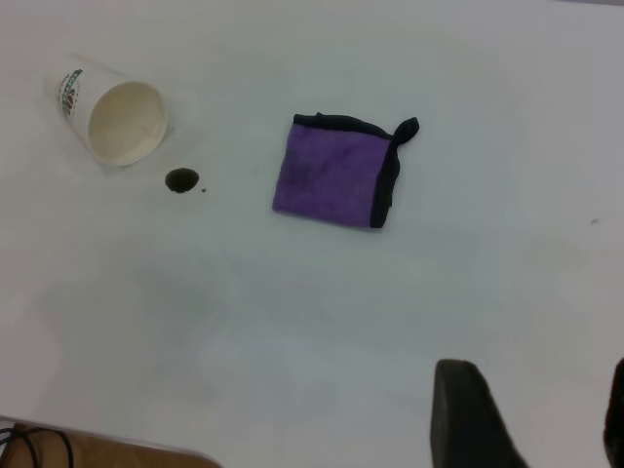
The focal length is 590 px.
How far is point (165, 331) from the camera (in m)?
0.512
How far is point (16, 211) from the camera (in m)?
0.588
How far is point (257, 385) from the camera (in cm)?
48.3
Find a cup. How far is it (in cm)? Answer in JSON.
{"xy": [115, 112], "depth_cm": 60.5}
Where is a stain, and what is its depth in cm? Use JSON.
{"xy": [180, 179], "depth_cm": 59.9}
